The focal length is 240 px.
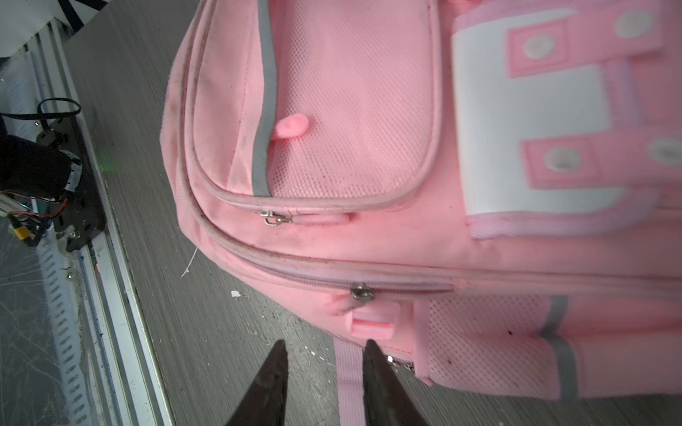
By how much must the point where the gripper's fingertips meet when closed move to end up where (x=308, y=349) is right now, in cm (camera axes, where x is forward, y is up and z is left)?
(13.4, -7.1, 1.7)

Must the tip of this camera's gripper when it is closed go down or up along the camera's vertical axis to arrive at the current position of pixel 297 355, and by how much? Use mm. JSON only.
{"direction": "down", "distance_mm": 77}

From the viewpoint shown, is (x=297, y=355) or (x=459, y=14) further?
(x=297, y=355)

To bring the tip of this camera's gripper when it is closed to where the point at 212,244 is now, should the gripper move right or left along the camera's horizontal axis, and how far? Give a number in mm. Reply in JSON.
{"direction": "left", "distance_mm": 70}

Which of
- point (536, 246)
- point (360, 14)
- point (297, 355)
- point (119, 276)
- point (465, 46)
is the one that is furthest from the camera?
point (119, 276)

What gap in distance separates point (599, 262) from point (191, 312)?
325 mm

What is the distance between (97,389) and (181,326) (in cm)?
12.7

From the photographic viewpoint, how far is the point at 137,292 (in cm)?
28.9

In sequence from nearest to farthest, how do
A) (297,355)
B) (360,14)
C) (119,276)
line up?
(360,14), (297,355), (119,276)

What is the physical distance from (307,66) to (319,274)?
4.75 inches

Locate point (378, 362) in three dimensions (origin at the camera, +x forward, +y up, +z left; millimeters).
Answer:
(78, -45, -17)

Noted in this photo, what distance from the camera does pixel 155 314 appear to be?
0.278m

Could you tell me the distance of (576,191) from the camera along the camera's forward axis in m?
0.103

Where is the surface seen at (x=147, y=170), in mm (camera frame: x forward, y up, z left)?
(318, 54, 239)

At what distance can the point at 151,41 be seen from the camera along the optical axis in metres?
0.358

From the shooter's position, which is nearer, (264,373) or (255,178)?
(264,373)

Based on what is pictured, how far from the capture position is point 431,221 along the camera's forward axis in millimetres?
119

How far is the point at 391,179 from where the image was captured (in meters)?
0.123

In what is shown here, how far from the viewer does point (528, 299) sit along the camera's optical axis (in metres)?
0.114

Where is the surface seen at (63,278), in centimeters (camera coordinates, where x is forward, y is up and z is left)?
(31.6, -8.0, 34.9)

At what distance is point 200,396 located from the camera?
24.8 centimetres

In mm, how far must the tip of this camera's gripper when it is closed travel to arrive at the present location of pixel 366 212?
62

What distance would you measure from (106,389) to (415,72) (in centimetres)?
42.5

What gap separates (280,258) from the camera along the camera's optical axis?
0.430ft

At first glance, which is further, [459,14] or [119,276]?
[119,276]

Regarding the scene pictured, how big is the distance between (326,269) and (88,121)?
0.459 m

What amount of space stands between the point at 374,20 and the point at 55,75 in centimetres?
55.4
